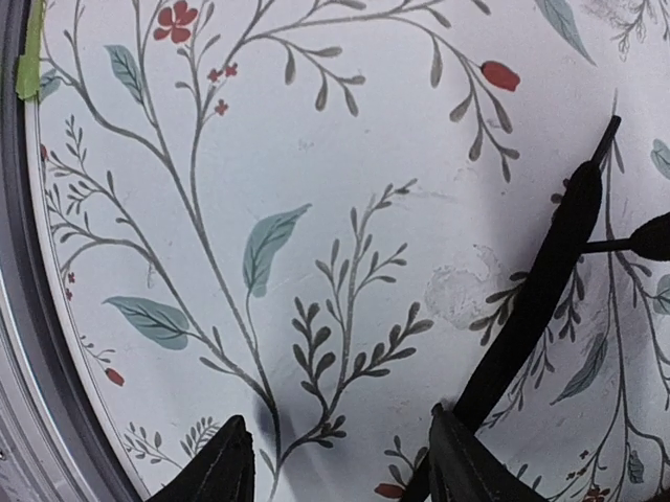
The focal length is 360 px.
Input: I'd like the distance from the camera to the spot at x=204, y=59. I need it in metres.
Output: 0.088 m
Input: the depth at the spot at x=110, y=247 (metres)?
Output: 0.099 m
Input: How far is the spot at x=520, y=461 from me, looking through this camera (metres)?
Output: 0.096 m
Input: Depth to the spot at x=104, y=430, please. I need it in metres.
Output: 0.112 m
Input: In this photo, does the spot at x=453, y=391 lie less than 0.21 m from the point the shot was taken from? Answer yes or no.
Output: yes
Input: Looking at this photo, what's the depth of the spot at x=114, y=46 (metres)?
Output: 0.090 m
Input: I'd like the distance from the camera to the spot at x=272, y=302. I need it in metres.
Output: 0.095 m
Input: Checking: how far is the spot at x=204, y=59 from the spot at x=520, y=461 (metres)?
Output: 0.162 m
